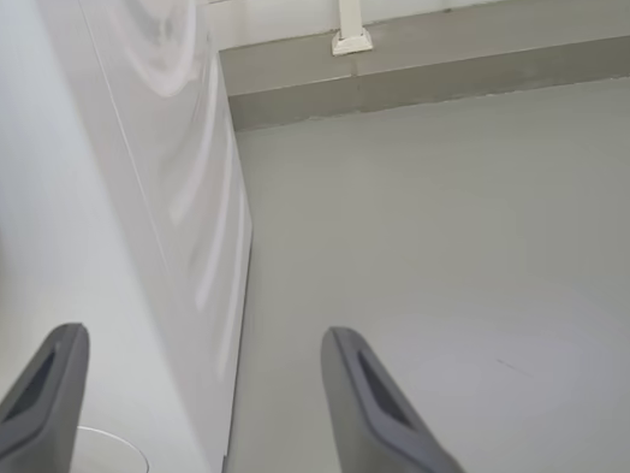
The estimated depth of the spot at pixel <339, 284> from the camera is 711 mm.
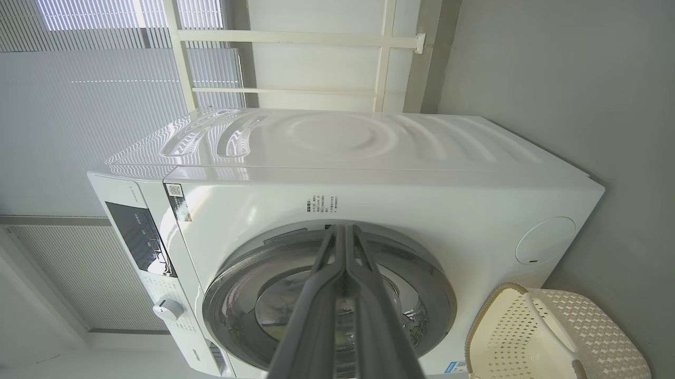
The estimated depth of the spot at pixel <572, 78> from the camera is 446 mm.
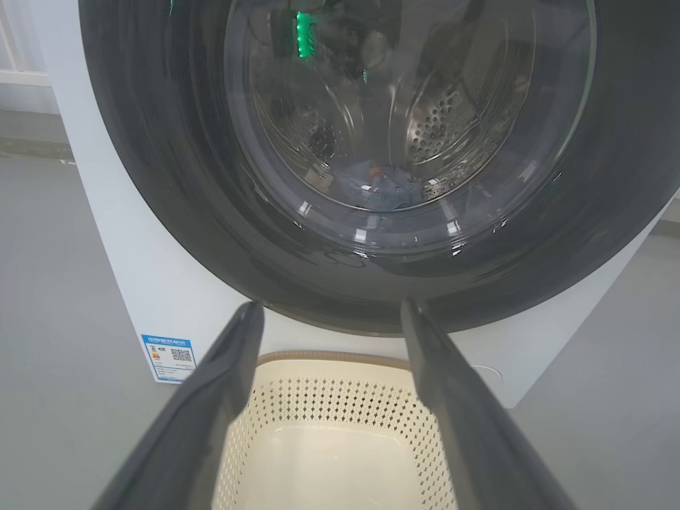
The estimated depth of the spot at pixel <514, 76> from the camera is 276 mm.
